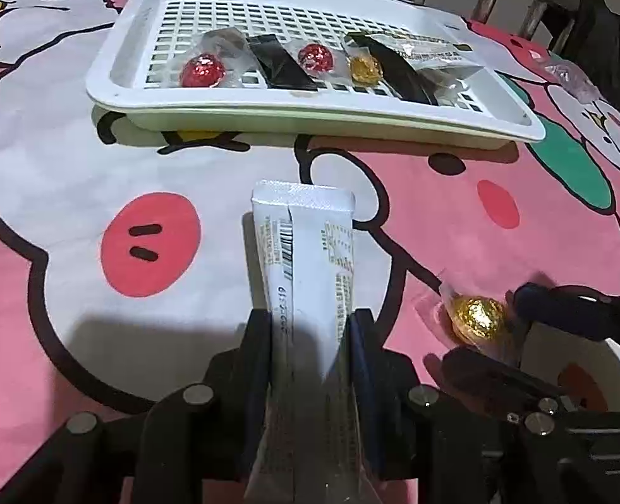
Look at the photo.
Prompt: So which is further, pixel (63, 416) or pixel (177, 409)?
Response: pixel (63, 416)

Prompt: From pixel (282, 307), how far is pixel (81, 384) (cm)?
Response: 7.9

Prompt: Depth to pixel (336, 127), please. [cm]
Response: 22.0

Prompt: Work out how far pixel (81, 384) is from the camera's viewpoint. [cm]
Response: 11.7

Prompt: How far into the scene is pixel (90, 237), counting from the camera (cm)?
Response: 15.3

Prompt: Quick one: depth of pixel (384, 47) (cm)?
Response: 26.7

Prompt: How far does pixel (282, 307) lie from the point of view of this shot (cm)?
Response: 12.4

